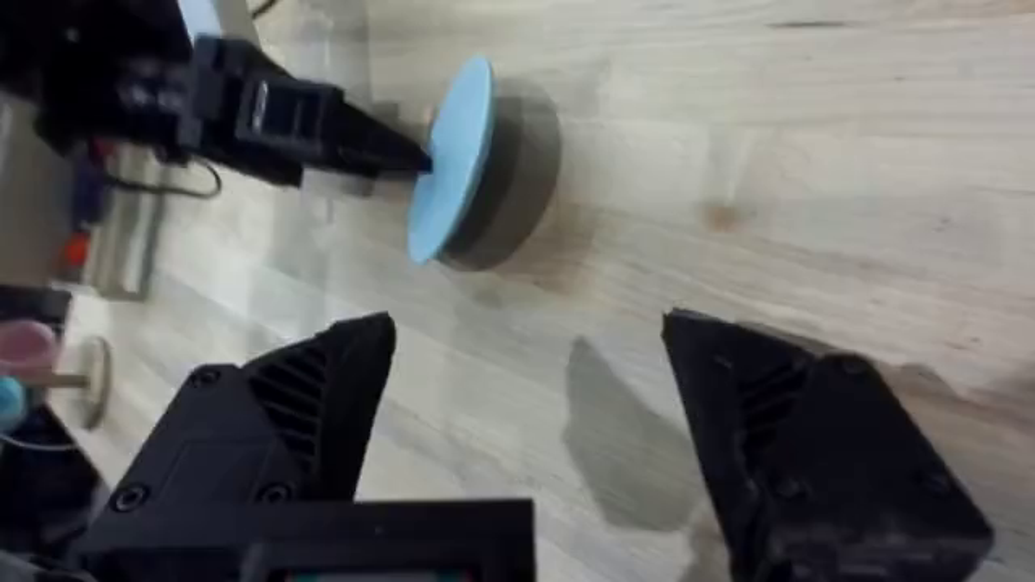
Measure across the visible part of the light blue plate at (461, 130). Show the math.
Real size ≈ 10.7 cm
Opposite edges: (426, 262), (483, 58)
Size in the image = sqrt((483 - 426)^2 + (262 - 58)^2) = 212 px
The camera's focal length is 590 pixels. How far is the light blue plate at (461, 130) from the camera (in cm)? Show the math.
Depth = focal length * real size / size in the image = 590 * 10.7 / 212 = 29.8 cm
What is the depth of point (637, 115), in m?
0.288
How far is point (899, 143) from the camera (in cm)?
21.8
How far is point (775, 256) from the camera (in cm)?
23.9
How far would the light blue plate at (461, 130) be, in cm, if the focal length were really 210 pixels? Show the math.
Depth = focal length * real size / size in the image = 210 * 10.7 / 212 = 10.6 cm
